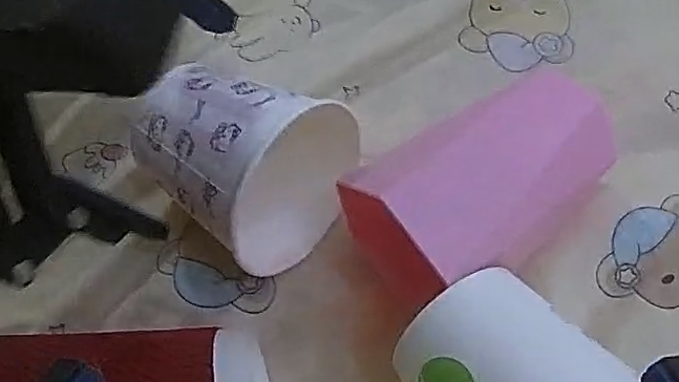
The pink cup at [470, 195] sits 21.1 centimeters from the camera.
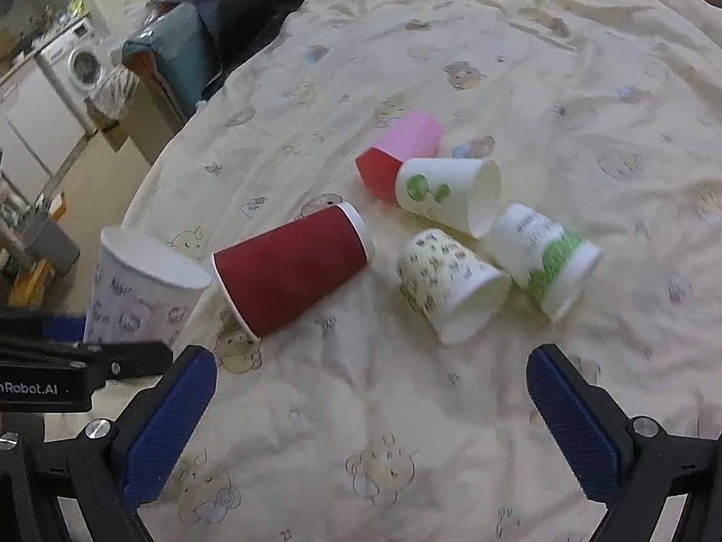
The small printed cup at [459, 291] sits 25.1 centimeters from the camera.
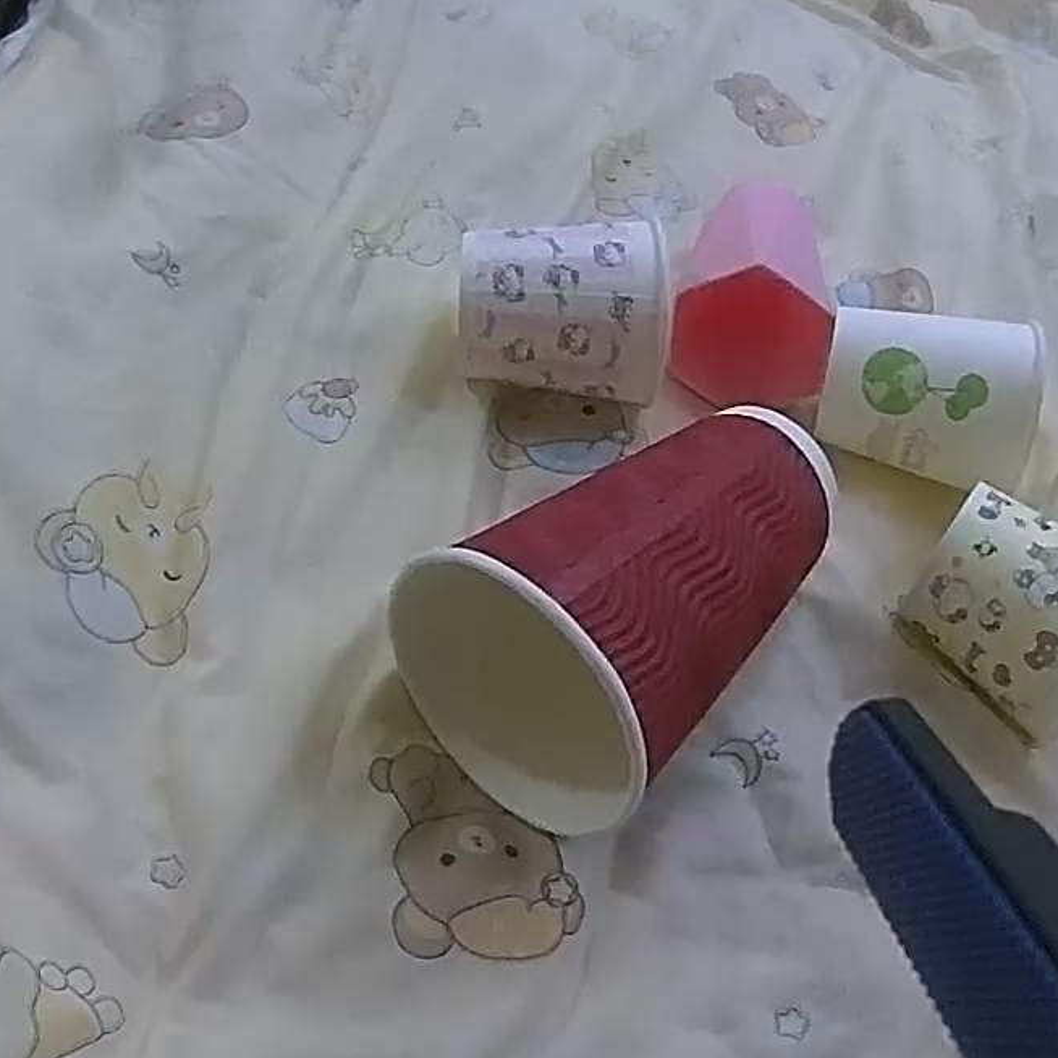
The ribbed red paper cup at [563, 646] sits 21.8 centimeters from the camera.
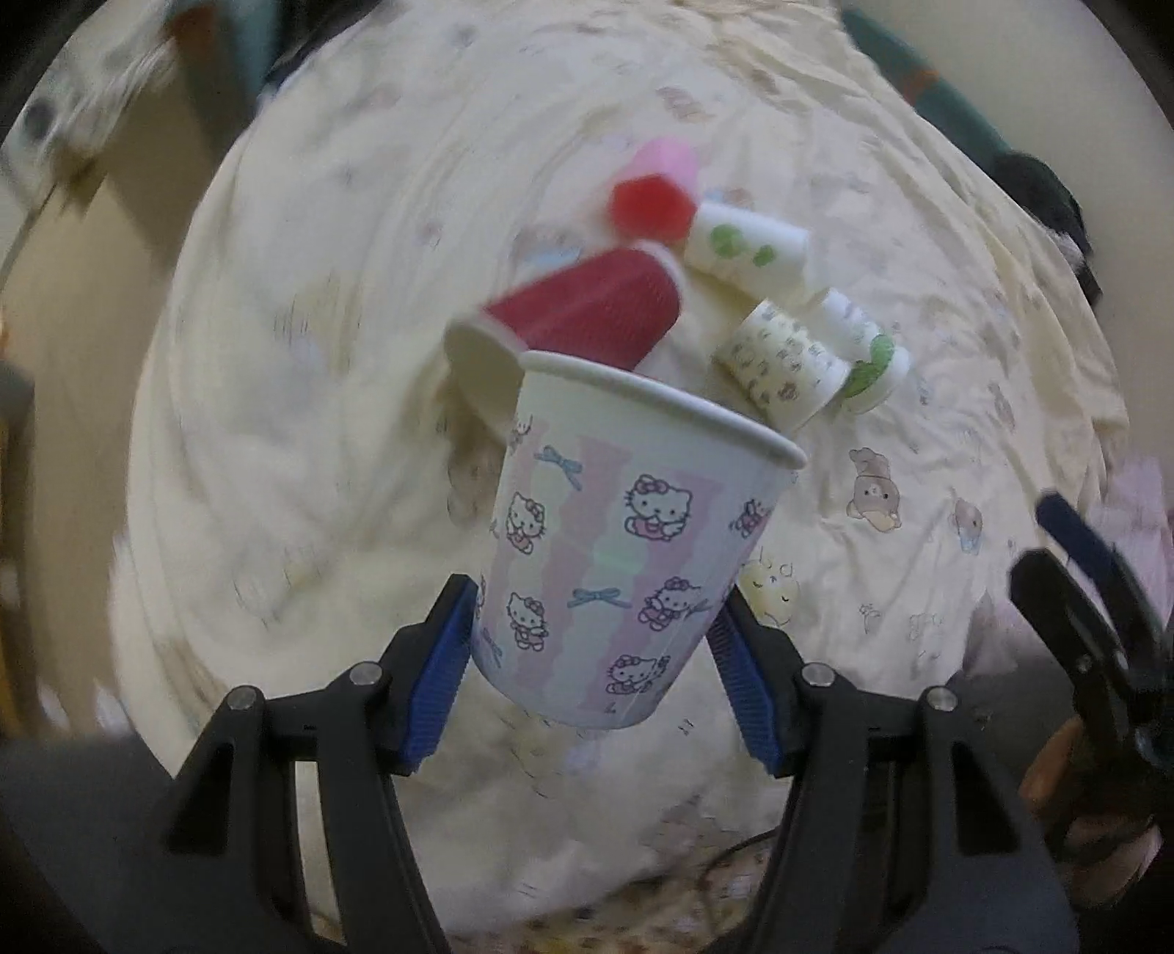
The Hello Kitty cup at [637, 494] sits 7.6 centimeters from the camera.
